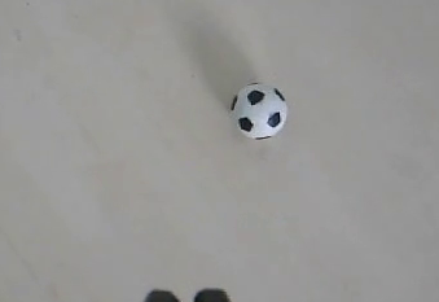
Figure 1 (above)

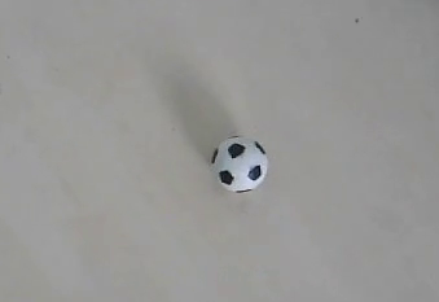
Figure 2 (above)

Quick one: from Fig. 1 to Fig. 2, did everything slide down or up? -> down
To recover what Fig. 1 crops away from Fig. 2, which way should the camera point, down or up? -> up
